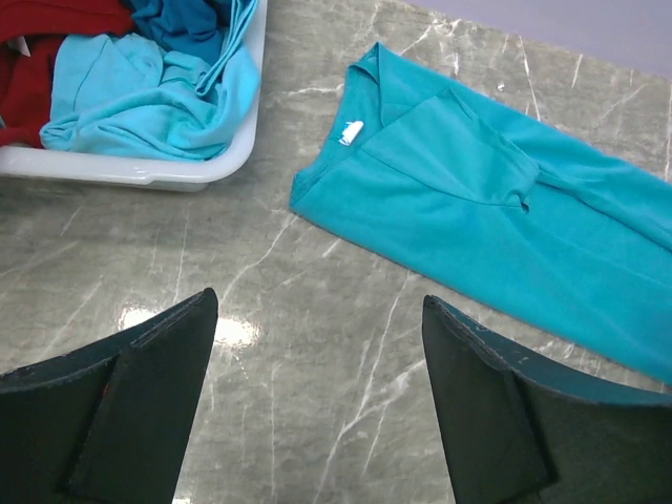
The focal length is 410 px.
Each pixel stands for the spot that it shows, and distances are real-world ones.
Pixel 660,274 lies at a distance from pixel 587,343 of about 141mm.
From where the picture was taken, pixel 315,287 is about 366mm away.
Depth comparison of pixel 290,342 and pixel 660,274: the farther is pixel 660,274.
Of pixel 50,360 and pixel 587,343, the one with the larger depth is pixel 587,343.
The camera is separated from pixel 333,99 by 429mm.
